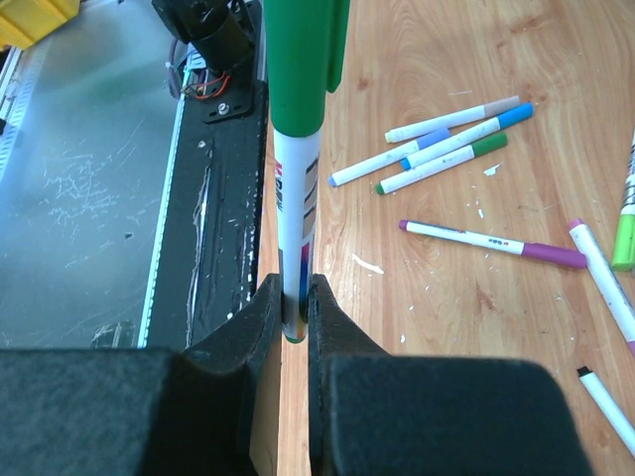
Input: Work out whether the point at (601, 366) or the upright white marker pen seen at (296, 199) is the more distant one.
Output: The point at (601, 366) sits farther back.
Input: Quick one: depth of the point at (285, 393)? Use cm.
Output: 32.9 cm or so.
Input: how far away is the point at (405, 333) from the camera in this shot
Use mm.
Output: The depth is 315 mm.
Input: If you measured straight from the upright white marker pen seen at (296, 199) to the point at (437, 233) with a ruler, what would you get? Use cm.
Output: About 26.0 cm, straight-line.
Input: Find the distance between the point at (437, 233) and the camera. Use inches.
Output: Estimated at 12.9 in.
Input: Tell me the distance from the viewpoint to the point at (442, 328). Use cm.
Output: 30.7 cm.
